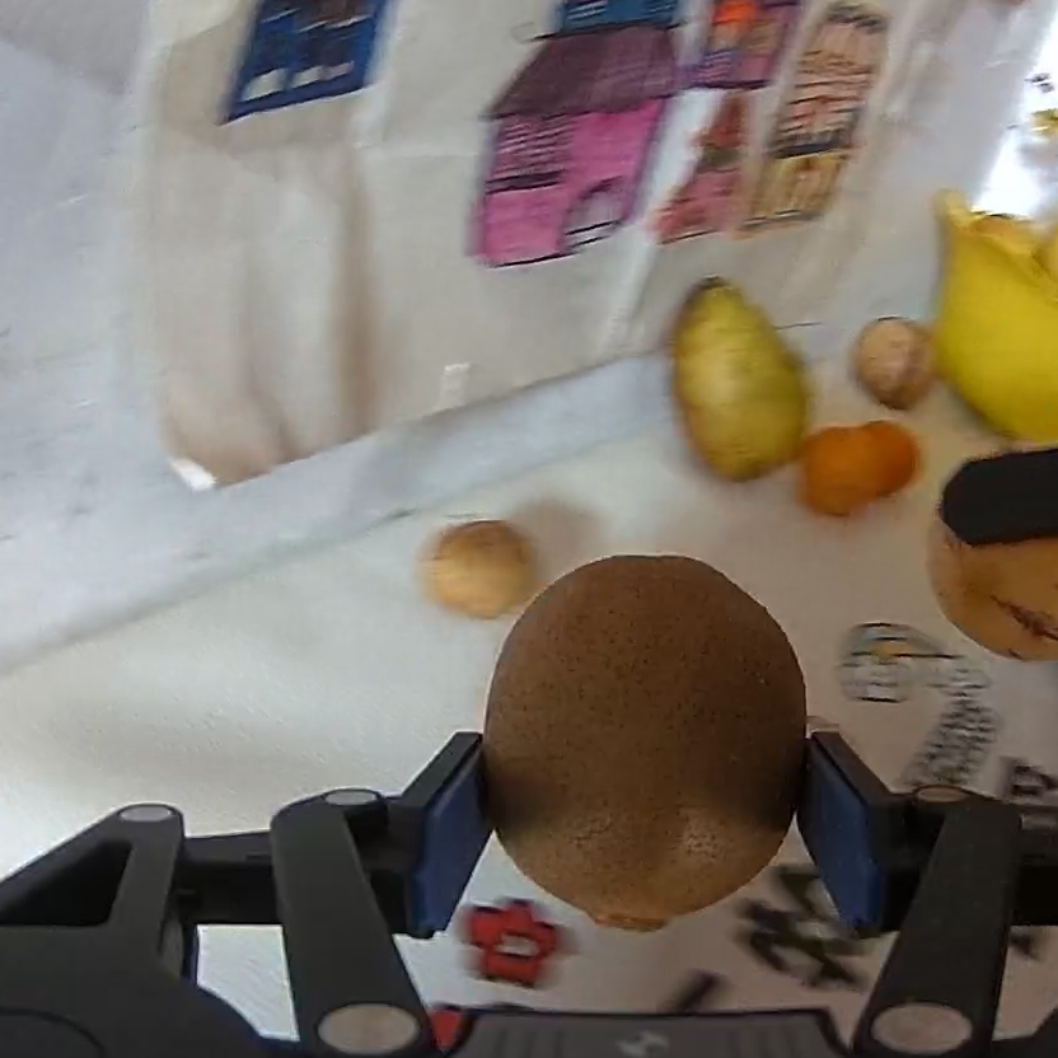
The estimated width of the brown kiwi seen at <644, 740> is 4.8 cm.
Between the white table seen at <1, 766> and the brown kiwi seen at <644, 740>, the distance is 13.2 cm.
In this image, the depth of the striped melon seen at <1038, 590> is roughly 18.4 cm.
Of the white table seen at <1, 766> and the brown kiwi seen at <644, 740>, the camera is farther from the white table.
